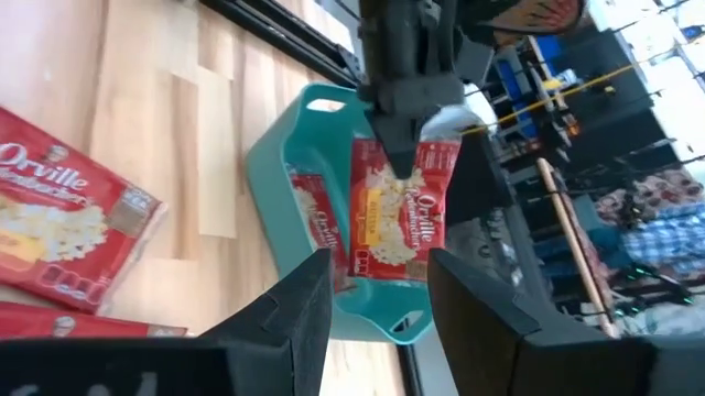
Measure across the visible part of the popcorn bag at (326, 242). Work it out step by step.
Actual size ≈ 15.5 cm
Endpoints: (304, 173), (342, 290)
Size in pixels = √((342 - 304)² + (290 - 173)²) = 123 px
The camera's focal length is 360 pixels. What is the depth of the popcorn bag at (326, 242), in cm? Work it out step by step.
Distance from the camera = focal length × actual size / size in pixels = 360 × 15.5 / 123 = 45.4 cm
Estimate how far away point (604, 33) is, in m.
2.561
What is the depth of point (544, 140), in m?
2.401
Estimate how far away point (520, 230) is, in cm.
228.1
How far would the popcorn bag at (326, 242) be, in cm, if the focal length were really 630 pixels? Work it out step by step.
Distance from the camera = focal length × actual size / size in pixels = 630 × 15.5 / 123 = 79.4 cm
